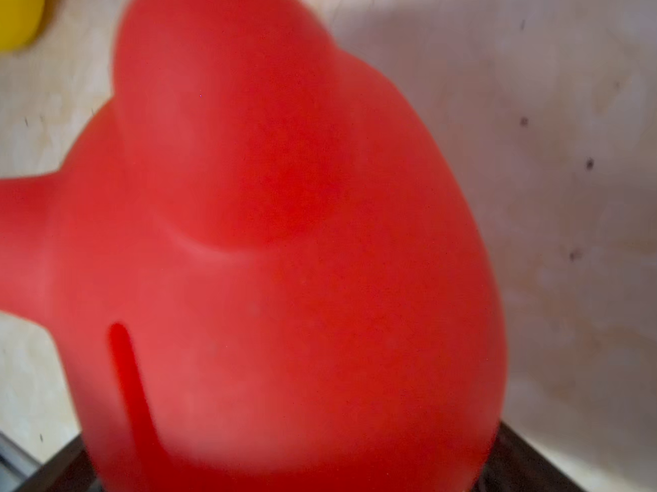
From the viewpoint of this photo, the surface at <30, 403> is 20.7 cm away.
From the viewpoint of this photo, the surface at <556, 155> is 12.3 cm away.
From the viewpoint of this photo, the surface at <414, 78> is 13.4 cm away.
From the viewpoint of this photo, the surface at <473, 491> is 9.0 cm away.
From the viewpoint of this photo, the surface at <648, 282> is 11.9 cm away.
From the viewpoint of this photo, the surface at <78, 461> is 7.1 cm away.
